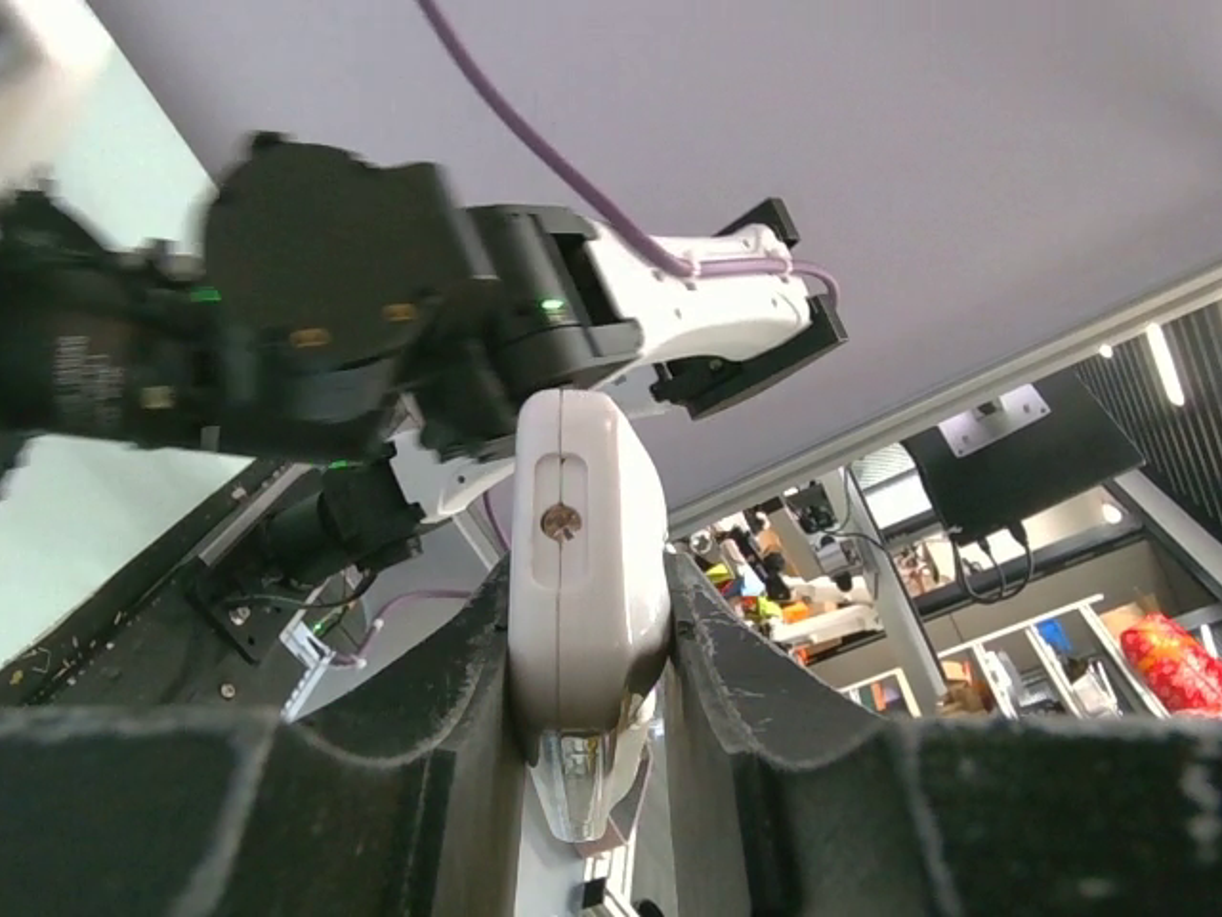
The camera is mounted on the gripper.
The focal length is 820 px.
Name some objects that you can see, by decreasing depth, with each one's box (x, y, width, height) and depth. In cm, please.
metal shelving unit: [842, 594, 325, 124]; 443.0 cm
black monitor: [903, 371, 241, 173]; 93.5 cm

